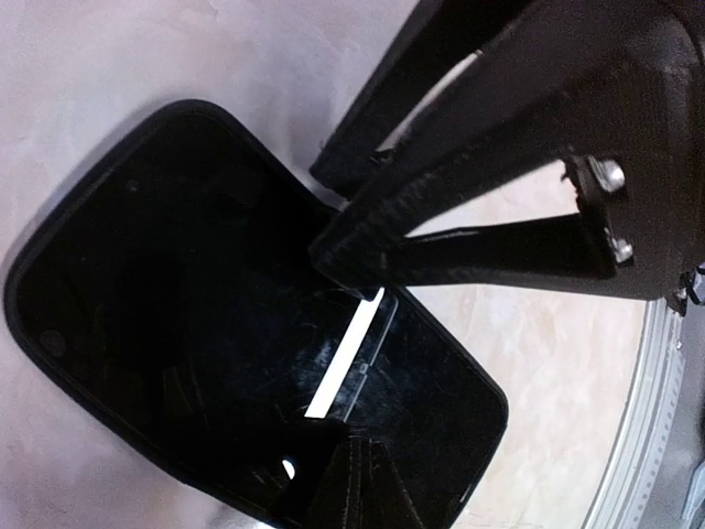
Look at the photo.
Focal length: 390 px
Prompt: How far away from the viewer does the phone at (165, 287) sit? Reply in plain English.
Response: From the viewpoint of this photo, the phone at (165, 287) is 7.9 cm away.

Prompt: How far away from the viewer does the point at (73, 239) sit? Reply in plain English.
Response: From the viewpoint of this photo, the point at (73, 239) is 6.9 cm away.

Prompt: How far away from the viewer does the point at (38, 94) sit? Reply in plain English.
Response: From the viewpoint of this photo, the point at (38, 94) is 7.3 cm away.

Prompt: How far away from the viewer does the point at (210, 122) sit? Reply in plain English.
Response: From the viewpoint of this photo, the point at (210, 122) is 8.5 cm away.

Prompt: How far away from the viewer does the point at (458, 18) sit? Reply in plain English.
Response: From the viewpoint of this photo, the point at (458, 18) is 6.5 cm away.

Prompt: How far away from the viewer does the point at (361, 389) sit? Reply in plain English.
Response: From the viewpoint of this photo, the point at (361, 389) is 10.1 cm away.

